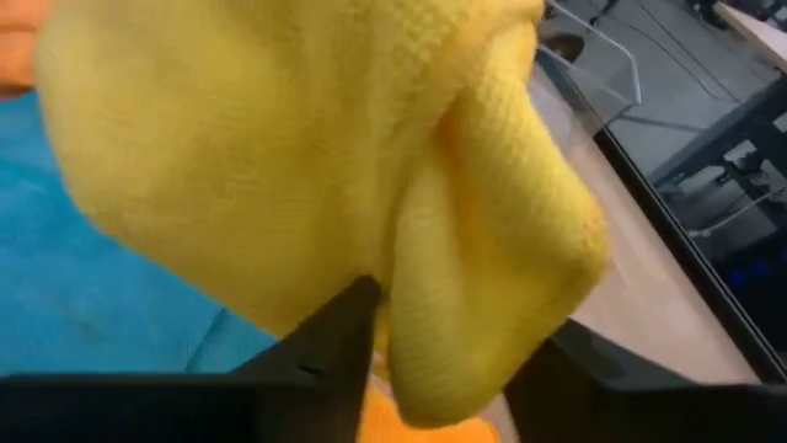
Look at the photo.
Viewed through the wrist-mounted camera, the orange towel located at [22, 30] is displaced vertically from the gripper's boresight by 83 millimeters up.
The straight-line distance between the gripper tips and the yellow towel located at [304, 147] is 51 millimeters.
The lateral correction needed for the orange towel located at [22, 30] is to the left.
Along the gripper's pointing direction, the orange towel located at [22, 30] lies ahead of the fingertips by 197 millimeters.
